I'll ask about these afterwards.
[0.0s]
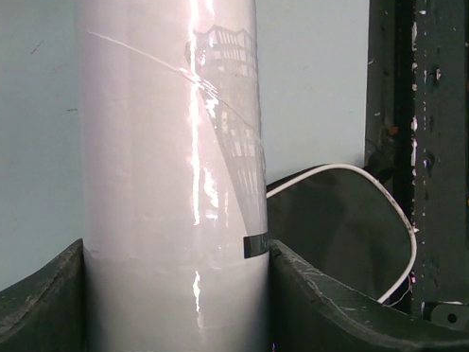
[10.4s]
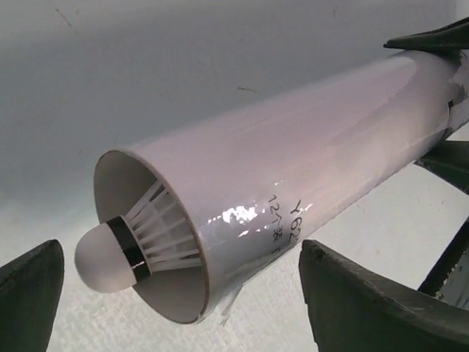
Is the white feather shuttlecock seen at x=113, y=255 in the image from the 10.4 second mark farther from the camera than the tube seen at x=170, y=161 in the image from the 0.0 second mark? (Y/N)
Y
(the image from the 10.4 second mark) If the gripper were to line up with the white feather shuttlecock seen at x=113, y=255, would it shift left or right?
Left
